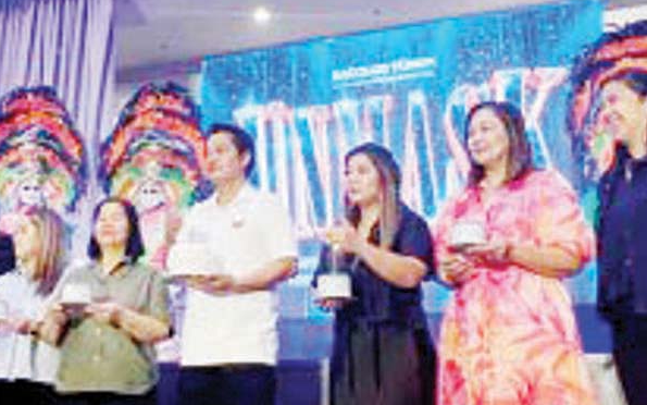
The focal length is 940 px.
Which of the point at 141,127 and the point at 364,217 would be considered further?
the point at 141,127

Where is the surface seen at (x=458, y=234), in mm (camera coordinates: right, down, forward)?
(327, 77, 2350)

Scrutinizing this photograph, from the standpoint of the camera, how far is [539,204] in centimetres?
256

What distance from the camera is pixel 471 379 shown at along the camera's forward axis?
2.48 metres

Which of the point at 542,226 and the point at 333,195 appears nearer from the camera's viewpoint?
the point at 542,226

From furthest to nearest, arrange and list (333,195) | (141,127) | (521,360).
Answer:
(333,195), (141,127), (521,360)

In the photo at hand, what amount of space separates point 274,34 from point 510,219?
5211 millimetres

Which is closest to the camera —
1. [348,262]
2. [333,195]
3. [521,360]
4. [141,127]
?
[521,360]

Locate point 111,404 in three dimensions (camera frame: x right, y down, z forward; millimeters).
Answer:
(-665, 633, 2924)

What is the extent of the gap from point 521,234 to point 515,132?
1.05 ft

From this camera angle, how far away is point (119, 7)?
6.57 meters

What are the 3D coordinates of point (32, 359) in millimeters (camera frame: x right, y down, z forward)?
(-1019, 551, 3229)

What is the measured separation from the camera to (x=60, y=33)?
244 inches

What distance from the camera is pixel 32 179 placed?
219 inches

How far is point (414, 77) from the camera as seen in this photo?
686cm

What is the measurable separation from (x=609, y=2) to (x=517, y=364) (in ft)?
17.0

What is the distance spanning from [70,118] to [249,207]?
3.05 m

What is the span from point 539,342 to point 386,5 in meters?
4.97

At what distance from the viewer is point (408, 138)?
666cm

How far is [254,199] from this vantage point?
3153 millimetres

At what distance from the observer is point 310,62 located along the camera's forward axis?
7243 millimetres

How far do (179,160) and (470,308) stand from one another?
3416 mm

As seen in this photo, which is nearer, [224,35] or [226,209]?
[226,209]
